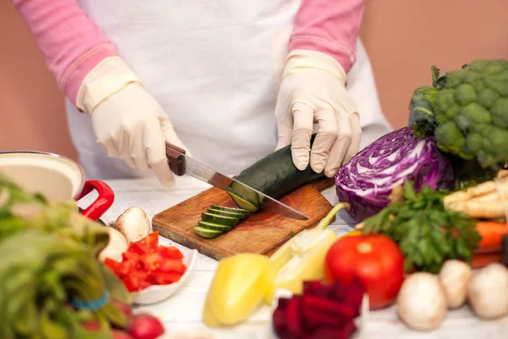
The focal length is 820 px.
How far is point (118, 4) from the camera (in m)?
1.26
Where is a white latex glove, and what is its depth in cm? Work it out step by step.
Location: (128, 118)
Edges: (94, 69), (173, 182)
Apparent size = √((173 - 94)² + (182 - 69)²) = 138 px
Physical size ≈ 20.3 cm
Distance = focal length · physical size / apparent size = 820 · 20.3 / 138 = 120.6 cm
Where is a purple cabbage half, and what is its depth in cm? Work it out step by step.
Location: (390, 171)
Edges: (337, 192), (440, 152)
Apparent size = √((440 - 337)² + (192 - 152)²) = 110 px
Physical size ≈ 13.8 cm
Distance = focal length · physical size / apparent size = 820 · 13.8 / 110 = 102.9 cm
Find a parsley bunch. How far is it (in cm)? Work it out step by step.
Location: (426, 230)
Edges: (378, 213), (477, 247)
Apparent size = √((477 - 378)² + (247 - 213)²) = 105 px
Physical size ≈ 11.6 cm
Distance = focal length · physical size / apparent size = 820 · 11.6 / 105 = 90.6 cm
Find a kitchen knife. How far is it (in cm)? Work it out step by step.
Location: (220, 180)
Edges: (166, 153), (306, 219)
Apparent size = √((306 - 166)² + (219 - 153)²) = 155 px
Physical size ≈ 21.8 cm
Distance = focal length · physical size / apparent size = 820 · 21.8 / 155 = 115.3 cm
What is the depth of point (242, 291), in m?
0.89
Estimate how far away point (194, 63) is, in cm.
126.6
